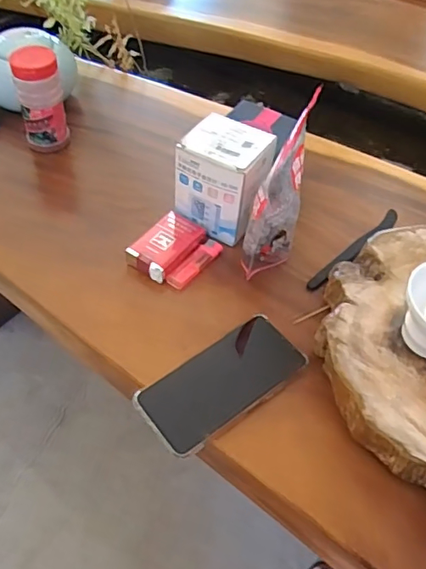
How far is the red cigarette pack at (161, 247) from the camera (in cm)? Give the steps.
Opposite edges: (139, 270), (189, 220)
Real size ≈ 8.1 cm
Size in the image = √((189 − 139)² + (270 − 220)²) = 71 px
Focal length ≈ 510 px
Distance from the camera = focal length × real size / size in the image = 510 × 8.1 / 71 = 58.2 cm
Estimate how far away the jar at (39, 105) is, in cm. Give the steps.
Opposite edges: (29, 45), (53, 151)
Real size ≈ 14.7 cm
Size in the image = √((53 − 29)² + (151 − 45)²) = 109 px
Distance from the camera = focal length × real size / size in the image = 510 × 14.7 / 109 = 68.8 cm
